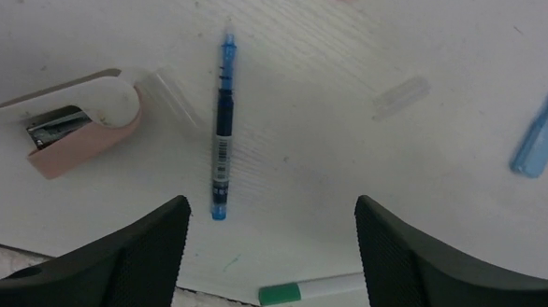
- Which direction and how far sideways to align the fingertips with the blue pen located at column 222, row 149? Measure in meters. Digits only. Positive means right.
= -0.031
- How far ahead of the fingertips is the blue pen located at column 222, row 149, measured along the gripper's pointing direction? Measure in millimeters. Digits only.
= 74
